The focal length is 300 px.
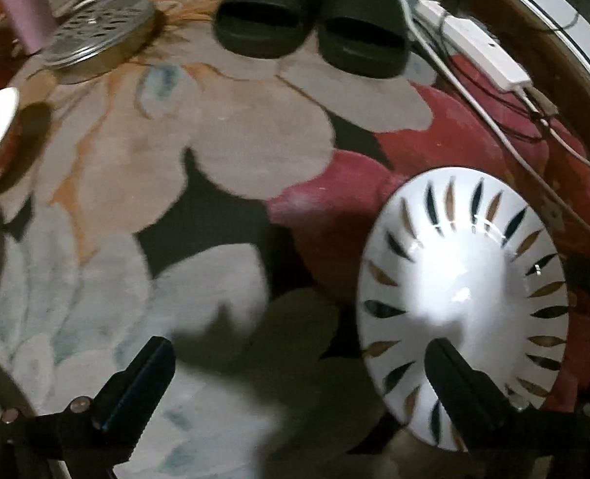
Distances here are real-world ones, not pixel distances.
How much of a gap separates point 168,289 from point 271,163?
0.110 meters

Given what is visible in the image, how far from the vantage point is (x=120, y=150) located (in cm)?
19.8

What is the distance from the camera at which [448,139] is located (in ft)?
0.794

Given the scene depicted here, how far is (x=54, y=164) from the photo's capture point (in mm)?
188

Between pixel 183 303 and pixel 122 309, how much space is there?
1.65 inches

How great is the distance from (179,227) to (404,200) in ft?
0.479

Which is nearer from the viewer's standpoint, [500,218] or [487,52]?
[500,218]

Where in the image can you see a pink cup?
(19,2)

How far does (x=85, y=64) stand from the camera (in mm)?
200

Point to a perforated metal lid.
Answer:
(99, 32)

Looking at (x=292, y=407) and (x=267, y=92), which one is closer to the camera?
(x=292, y=407)

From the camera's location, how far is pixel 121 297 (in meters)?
0.166

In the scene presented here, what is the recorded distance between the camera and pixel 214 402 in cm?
15.4

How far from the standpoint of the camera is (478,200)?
0.203m

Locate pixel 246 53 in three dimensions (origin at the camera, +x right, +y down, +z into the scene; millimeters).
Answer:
(-46, -174, 240)

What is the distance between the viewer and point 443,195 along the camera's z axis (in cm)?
19.9

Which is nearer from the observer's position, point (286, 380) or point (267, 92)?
point (286, 380)

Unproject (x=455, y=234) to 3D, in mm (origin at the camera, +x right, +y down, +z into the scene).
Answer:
(120, -5, 202)

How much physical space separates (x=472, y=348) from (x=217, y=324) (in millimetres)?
177
